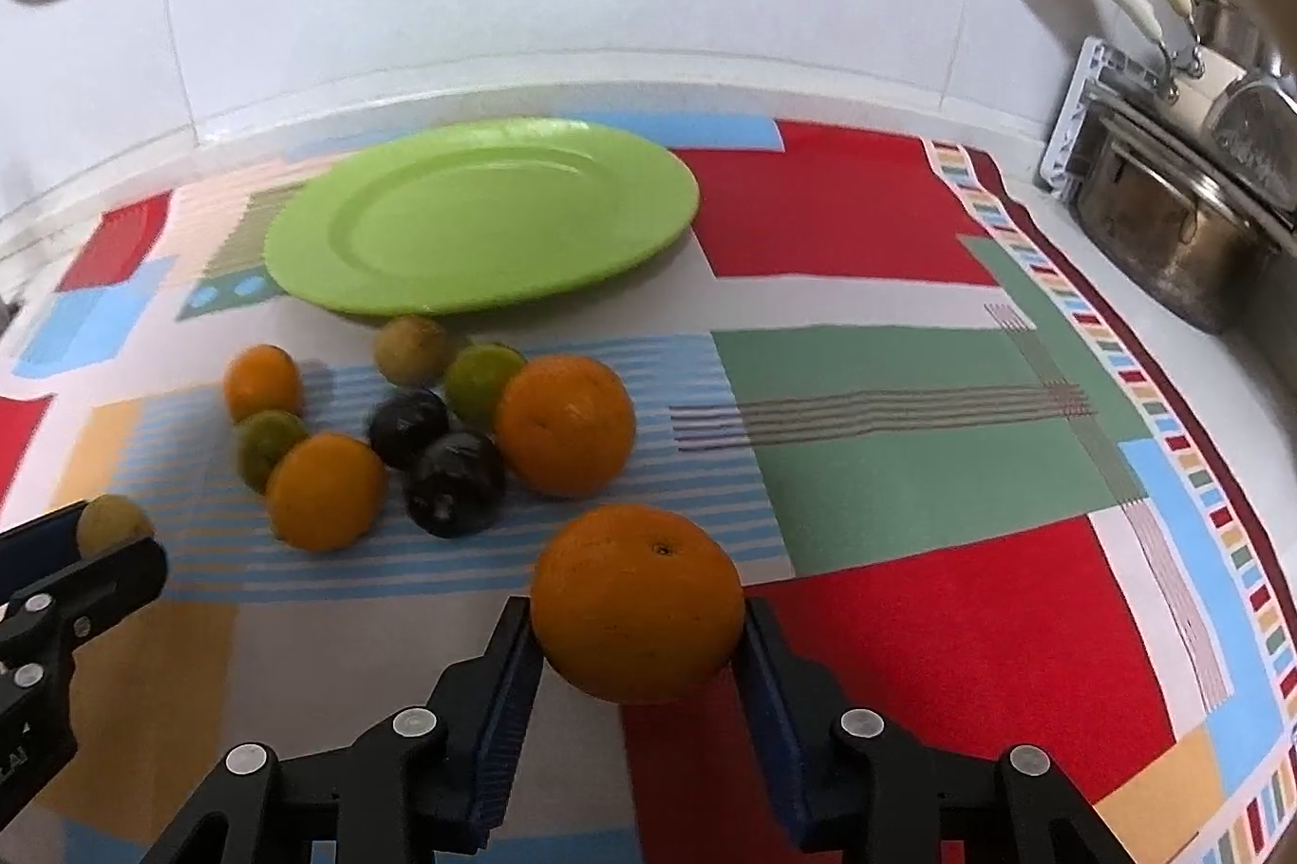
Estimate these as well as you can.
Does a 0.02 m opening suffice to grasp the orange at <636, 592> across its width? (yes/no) No.
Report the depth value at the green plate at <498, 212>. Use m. 0.275 m.
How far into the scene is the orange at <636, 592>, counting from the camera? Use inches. 3.8 in.
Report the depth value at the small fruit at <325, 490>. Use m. 0.143 m.
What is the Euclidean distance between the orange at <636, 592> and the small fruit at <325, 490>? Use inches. 3.8 in.
